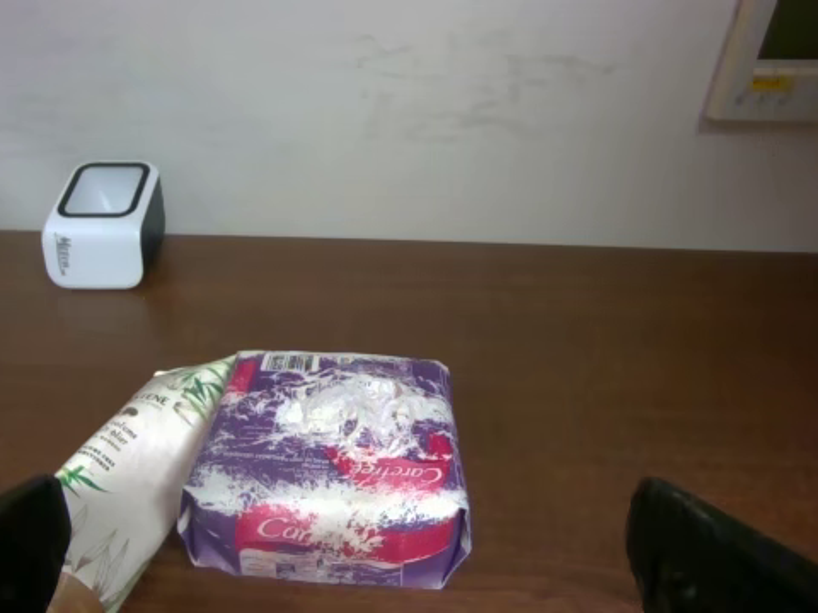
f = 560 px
What's the horizontal offset of the purple pack from the tool tip in this view, in m?
left: 0.008 m
how far do I still have to push forward to be even with the purple pack
A: 0.178 m
B: 0.113 m
B
